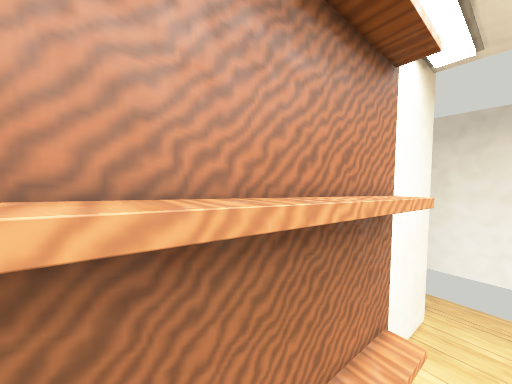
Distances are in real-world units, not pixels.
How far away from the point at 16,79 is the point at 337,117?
0.52 meters

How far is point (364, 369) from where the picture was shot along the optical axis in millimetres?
565

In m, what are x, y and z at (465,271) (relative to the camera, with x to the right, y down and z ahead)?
(4.487, 1.703, 4.638)

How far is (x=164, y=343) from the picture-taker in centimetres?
27.9

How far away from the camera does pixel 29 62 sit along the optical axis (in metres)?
0.20

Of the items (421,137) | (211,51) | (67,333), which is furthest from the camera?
(421,137)

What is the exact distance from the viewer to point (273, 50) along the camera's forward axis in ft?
1.24

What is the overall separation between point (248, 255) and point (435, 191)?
247.37 inches

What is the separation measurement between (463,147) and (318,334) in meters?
6.16

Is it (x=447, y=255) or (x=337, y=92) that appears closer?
(x=337, y=92)

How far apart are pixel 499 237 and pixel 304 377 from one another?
605.1cm

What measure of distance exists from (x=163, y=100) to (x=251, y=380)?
46.3 centimetres

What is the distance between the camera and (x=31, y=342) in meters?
0.20

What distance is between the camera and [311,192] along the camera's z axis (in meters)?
0.46

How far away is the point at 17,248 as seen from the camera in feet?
0.38

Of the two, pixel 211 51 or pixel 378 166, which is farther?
pixel 378 166

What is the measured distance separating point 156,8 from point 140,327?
0.38 m

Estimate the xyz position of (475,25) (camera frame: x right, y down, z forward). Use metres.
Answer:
(2.086, -1.583, 2.058)

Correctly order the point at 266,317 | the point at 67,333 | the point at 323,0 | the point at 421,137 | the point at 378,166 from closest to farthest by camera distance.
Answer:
the point at 67,333
the point at 266,317
the point at 323,0
the point at 378,166
the point at 421,137

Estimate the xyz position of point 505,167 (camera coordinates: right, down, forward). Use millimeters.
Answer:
(4844, -476, 4203)

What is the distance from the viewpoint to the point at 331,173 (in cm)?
50.0

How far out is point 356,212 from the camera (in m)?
0.35

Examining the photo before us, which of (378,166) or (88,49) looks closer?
(88,49)
